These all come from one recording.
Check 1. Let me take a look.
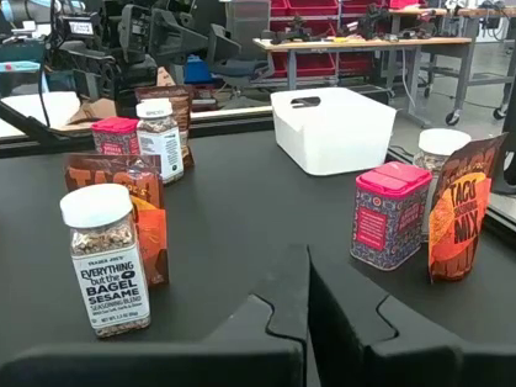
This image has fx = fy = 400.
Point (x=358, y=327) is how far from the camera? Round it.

6 centimetres.

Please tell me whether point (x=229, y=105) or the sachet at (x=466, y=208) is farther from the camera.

Point (x=229, y=105).

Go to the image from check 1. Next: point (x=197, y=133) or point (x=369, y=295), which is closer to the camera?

Point (x=369, y=295).

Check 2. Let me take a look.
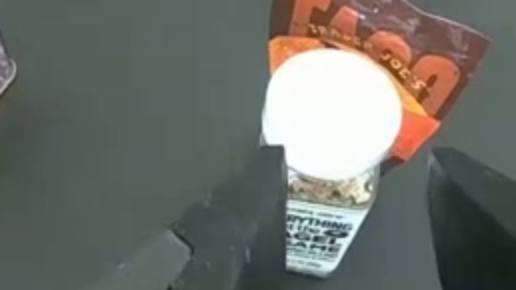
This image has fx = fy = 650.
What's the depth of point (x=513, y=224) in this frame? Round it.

8 centimetres.

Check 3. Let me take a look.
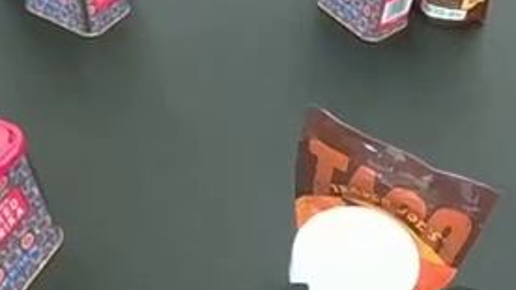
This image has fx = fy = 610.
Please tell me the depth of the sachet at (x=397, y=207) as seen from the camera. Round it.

23 centimetres.

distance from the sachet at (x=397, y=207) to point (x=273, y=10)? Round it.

29 centimetres.

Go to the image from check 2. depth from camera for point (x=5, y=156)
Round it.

31 centimetres.

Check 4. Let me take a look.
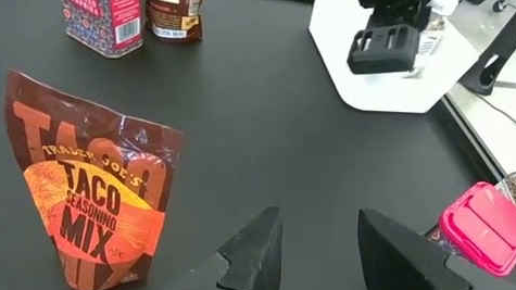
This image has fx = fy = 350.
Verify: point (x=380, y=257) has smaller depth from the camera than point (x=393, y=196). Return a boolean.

True

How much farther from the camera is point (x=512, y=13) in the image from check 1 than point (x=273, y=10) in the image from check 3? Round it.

266 centimetres.

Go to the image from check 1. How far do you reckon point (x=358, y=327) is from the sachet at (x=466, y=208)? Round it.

31 centimetres.

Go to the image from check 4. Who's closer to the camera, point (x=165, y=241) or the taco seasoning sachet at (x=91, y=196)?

The taco seasoning sachet at (x=91, y=196).

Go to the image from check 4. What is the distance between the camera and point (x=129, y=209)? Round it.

17 centimetres.

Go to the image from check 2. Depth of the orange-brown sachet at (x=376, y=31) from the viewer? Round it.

22 centimetres.

